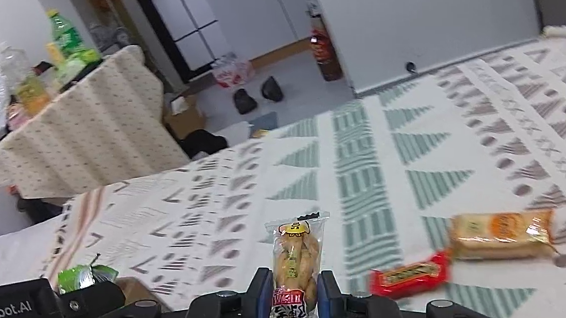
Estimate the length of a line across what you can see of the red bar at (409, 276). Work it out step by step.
Actual size ≈ 2.6 cm
Edge pixels: (406, 264), (415, 294)
Size in pixels = √((415 − 406)² + (294 − 264)²) = 31 px
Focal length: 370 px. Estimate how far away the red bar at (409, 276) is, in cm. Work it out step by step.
Distance = focal length × actual size / size in pixels = 370 × 2.6 / 31 = 31.0 cm
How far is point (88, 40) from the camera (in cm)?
159.9
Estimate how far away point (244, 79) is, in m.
2.519
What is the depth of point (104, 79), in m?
0.857
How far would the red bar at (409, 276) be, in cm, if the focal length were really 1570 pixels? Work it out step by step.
Distance = focal length × actual size / size in pixels = 1570 × 2.6 / 31 = 131.7 cm
